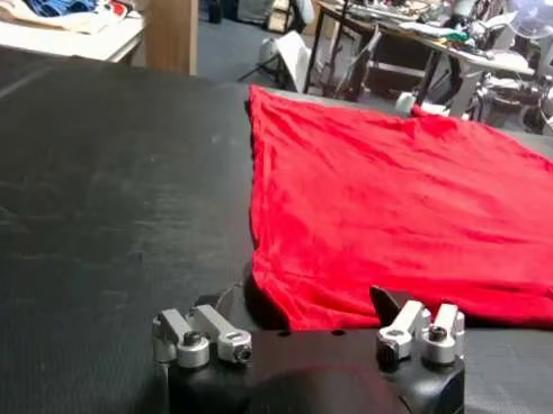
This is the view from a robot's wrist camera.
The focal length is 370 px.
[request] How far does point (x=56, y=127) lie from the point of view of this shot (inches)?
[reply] Somewhere near 15.4 inches.
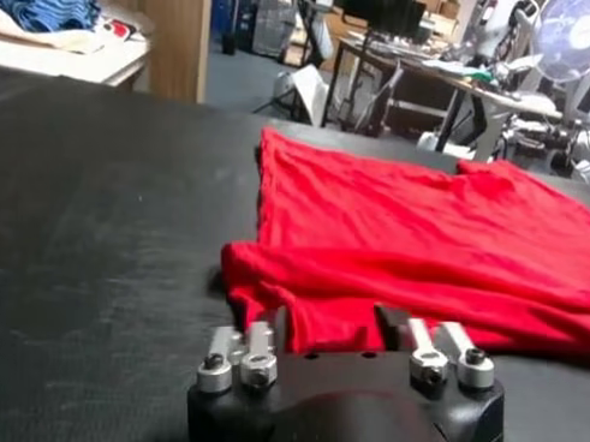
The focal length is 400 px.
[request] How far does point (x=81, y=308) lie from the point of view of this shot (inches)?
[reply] Somewhere near 8.6 inches.
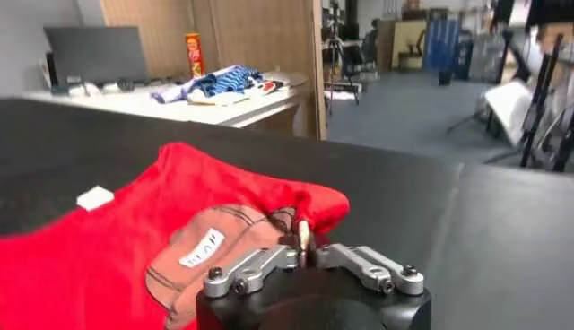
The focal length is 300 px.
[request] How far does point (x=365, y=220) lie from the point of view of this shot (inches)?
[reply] Somewhere near 10.3 inches.
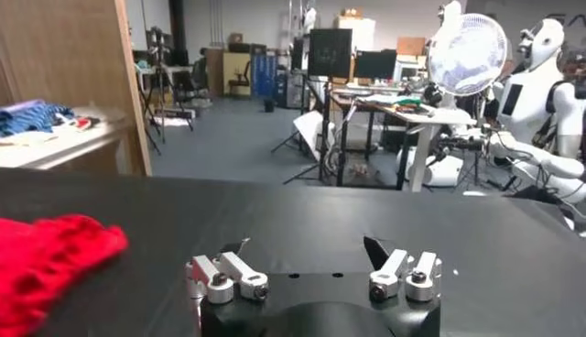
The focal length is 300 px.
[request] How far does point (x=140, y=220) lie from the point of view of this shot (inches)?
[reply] Somewhere near 19.0 inches.
